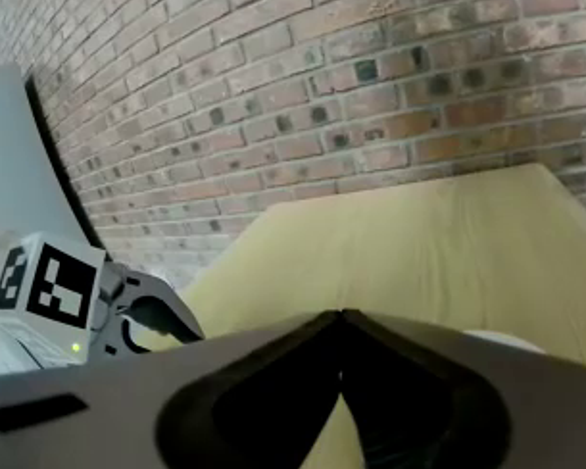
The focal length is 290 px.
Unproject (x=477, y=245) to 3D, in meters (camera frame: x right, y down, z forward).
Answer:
(0.231, 0.022, 0.326)

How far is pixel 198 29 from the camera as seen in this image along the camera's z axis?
0.556 m

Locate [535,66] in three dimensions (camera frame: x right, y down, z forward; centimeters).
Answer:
(41.8, -27.4, 33.6)

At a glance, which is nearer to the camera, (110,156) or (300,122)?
(300,122)

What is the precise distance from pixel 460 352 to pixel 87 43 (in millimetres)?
1158

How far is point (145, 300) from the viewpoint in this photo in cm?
29.8

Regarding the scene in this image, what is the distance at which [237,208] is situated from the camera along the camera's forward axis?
80.6 centimetres

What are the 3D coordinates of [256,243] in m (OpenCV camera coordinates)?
(-0.071, 0.018, 0.575)

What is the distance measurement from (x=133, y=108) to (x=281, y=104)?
19.90 inches

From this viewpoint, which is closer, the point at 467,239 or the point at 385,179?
the point at 467,239

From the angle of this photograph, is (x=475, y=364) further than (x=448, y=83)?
No

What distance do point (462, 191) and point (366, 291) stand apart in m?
0.270

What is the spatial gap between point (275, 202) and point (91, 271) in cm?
54.0

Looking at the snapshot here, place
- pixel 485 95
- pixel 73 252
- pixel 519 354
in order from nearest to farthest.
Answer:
pixel 519 354 → pixel 73 252 → pixel 485 95

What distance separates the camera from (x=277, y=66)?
53.5 centimetres

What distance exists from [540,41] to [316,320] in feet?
1.873

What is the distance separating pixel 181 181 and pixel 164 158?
0.284 feet

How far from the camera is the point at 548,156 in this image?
1.346 feet

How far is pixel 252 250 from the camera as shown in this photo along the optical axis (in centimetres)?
55.0

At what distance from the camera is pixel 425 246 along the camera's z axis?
1.211ft

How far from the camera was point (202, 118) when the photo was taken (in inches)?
27.07

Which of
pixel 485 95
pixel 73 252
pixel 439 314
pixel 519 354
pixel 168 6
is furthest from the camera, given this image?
pixel 168 6

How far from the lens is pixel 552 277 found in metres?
0.232
